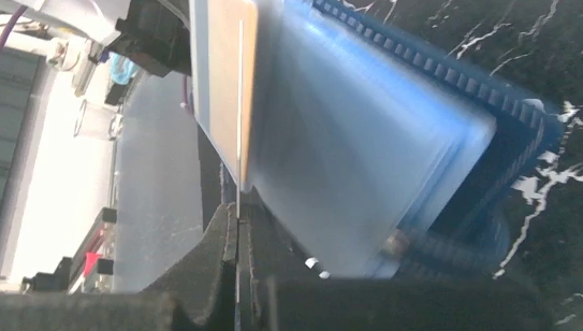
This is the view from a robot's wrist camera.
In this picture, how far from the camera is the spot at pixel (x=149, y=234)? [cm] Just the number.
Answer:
69.7
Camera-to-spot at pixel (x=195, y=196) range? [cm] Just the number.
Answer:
57.6
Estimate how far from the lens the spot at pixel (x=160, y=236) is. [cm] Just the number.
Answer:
65.7
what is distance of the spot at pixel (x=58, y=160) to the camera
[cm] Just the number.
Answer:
239.2
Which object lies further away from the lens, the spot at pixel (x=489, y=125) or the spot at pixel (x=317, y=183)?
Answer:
spot at pixel (x=317, y=183)
